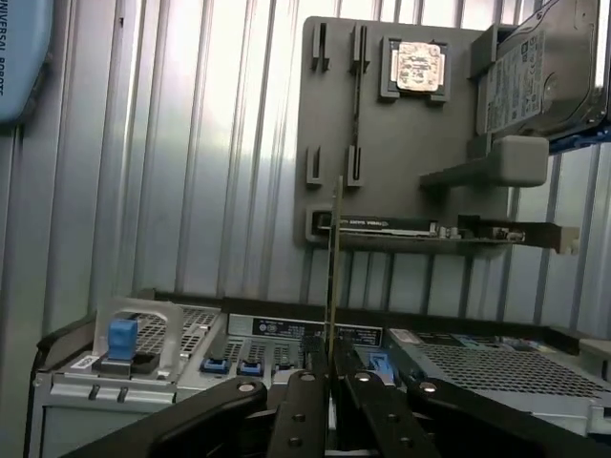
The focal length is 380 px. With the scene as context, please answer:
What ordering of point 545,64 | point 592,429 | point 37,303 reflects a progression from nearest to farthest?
point 592,429 < point 545,64 < point 37,303

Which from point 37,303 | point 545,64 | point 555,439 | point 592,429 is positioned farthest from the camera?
point 37,303

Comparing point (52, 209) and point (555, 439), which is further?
point (52, 209)

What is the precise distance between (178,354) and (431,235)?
19.5cm

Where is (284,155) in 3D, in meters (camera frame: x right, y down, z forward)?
(-0.018, -0.074, 0.353)

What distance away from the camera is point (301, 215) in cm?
35.3

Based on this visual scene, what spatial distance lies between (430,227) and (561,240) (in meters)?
0.085

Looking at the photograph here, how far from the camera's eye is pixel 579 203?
0.377 m

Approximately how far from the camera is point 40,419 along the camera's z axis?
187 mm

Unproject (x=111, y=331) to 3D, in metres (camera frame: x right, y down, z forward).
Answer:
(-0.100, 0.051, 0.193)

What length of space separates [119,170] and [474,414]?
347 millimetres

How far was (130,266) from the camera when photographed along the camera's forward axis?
346mm

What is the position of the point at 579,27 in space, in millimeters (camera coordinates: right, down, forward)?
(172, -129, 233)

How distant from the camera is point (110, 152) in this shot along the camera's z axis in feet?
1.128

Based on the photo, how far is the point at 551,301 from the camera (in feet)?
1.236

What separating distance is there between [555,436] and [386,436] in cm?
3.6

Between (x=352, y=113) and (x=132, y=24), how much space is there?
22.0 cm

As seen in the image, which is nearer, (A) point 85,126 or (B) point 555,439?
(B) point 555,439

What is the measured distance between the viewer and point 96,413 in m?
0.191

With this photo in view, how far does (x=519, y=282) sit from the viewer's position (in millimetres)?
374

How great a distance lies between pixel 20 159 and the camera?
33.8 centimetres

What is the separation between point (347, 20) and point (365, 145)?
4.66 inches

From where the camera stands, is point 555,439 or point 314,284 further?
point 314,284
